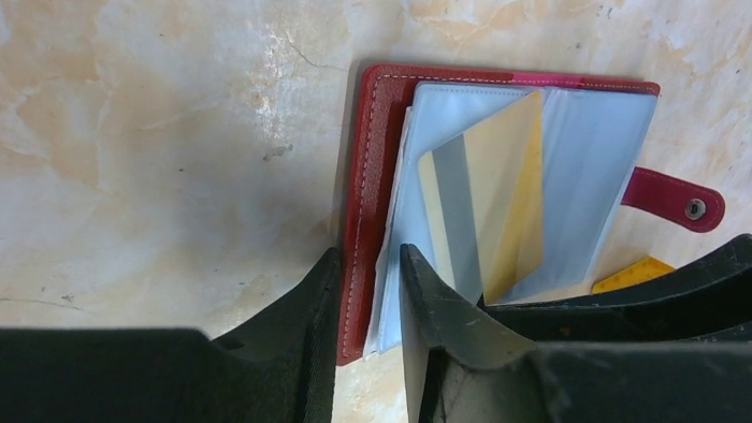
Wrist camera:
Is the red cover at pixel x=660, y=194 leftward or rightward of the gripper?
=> right
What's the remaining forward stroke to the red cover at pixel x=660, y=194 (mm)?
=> 62 mm
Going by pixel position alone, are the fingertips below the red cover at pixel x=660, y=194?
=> yes
